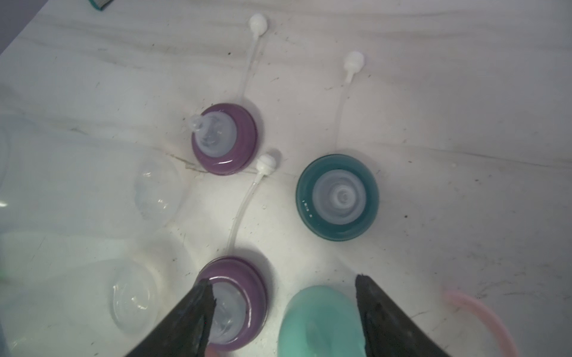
Prompt: The gripper must shift which way to line up with the teal collar near 337,197, left or right?
Response: Right.

Prompt: fingers to the purple collar near 251,288 how far
Answer in cm. Spell it out.
Response: Eight centimetres.

Prompt: Given the gripper's current pointing direction, how far ahead of the fingertips is the mint dome cap near 319,322 (cm)? Spell it out.
Response: Two centimetres.

Prompt: How big is the sideways gap from the hand to the white weight near 354,60, and which way (cm)? Spell it out.
Response: Right by seven centimetres.

